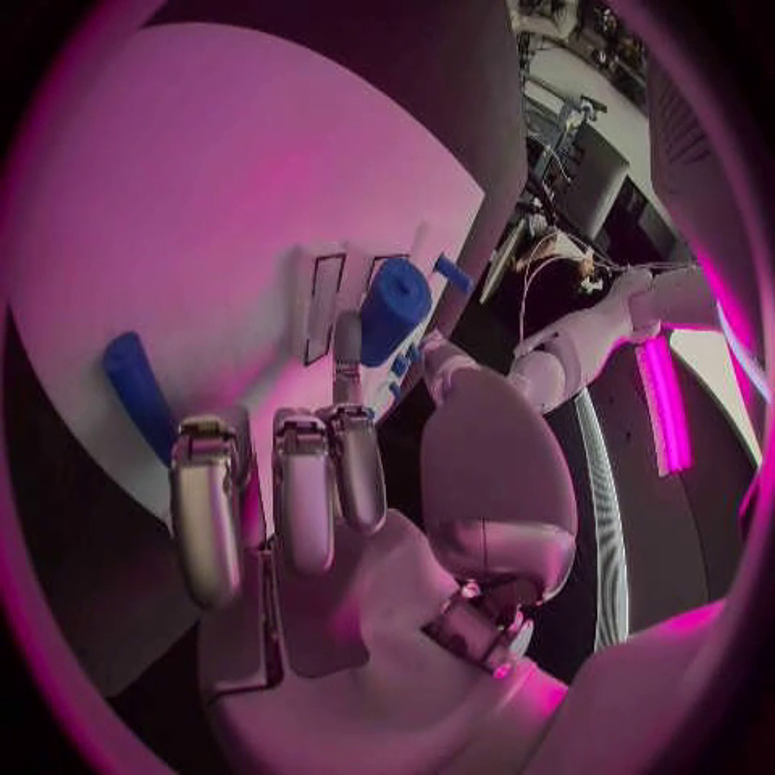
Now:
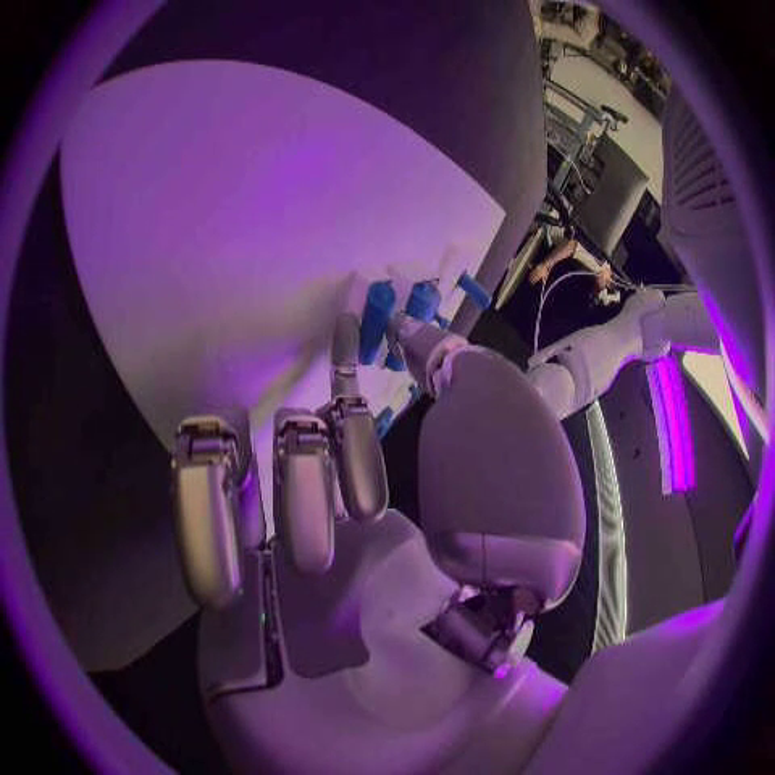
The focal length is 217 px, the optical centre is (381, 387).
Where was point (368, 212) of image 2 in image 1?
[318, 169]
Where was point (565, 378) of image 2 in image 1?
[554, 366]
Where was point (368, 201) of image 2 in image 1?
[317, 155]
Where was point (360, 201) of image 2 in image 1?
[306, 155]
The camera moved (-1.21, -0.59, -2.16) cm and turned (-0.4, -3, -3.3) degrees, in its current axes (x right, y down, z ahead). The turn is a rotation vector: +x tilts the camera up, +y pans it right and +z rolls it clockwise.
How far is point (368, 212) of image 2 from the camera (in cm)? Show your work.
Match in image 1: (318, 169)
Lens distortion: too large to triangulate
Depth by eye ≈ 9.3 cm
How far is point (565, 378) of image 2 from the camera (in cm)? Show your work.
Match in image 1: (554, 366)
Lens distortion: too large to triangulate
Depth by eye ≈ 28.9 cm
